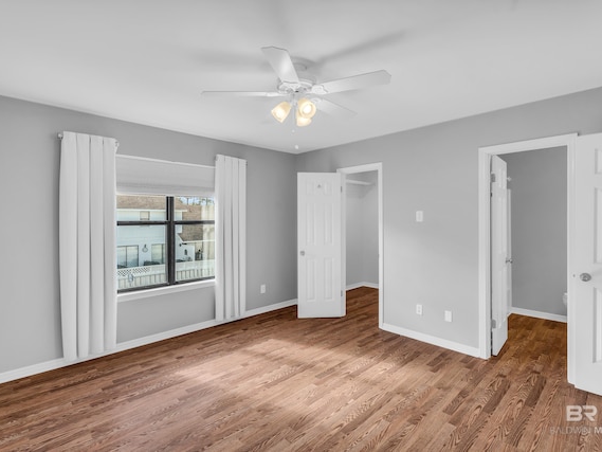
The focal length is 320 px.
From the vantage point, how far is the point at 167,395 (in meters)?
2.58

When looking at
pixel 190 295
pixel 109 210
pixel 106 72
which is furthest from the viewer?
pixel 190 295

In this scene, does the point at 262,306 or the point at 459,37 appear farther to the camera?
the point at 262,306

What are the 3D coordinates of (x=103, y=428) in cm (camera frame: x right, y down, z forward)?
(-135, 137, 218)

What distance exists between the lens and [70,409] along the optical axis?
2.40 meters

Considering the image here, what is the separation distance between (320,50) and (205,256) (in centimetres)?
309

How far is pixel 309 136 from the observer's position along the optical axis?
414cm

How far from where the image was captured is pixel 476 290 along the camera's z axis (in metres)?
3.33

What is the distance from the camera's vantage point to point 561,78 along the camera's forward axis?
248cm

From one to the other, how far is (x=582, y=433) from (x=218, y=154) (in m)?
4.33

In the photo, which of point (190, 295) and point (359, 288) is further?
point (359, 288)

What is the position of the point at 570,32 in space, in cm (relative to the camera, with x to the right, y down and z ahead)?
(155, -111, 186)

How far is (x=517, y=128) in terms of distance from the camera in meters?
3.06

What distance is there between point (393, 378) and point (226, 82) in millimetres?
2856

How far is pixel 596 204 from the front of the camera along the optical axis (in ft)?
8.31

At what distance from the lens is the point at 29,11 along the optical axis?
5.41 ft

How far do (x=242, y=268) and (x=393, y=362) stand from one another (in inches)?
88.1

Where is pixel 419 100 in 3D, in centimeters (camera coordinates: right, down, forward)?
(107, -113, 291)

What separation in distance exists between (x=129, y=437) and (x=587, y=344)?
345 centimetres

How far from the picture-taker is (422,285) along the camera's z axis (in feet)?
12.3

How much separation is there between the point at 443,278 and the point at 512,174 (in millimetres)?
2369

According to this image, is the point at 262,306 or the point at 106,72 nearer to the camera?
the point at 106,72

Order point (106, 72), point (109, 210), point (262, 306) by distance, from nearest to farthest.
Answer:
point (106, 72) < point (109, 210) < point (262, 306)
